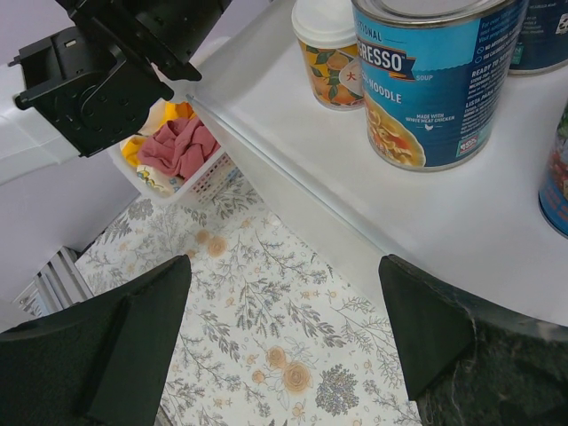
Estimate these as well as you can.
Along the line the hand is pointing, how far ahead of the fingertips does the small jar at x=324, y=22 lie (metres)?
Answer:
0.161 metres.
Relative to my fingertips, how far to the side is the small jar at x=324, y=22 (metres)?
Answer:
Right by 0.024 metres.
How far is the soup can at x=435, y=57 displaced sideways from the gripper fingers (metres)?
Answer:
Right by 0.069 metres.
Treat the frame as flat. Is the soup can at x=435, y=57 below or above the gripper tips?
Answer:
Above.
